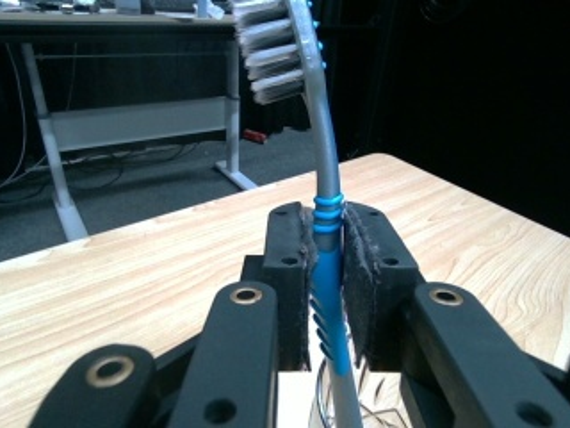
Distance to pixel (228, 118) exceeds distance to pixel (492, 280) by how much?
4.5 ft
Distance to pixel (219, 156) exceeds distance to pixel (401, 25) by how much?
2.9 ft
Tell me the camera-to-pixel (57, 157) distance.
4.7 ft
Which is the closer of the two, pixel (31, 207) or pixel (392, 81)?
pixel (392, 81)
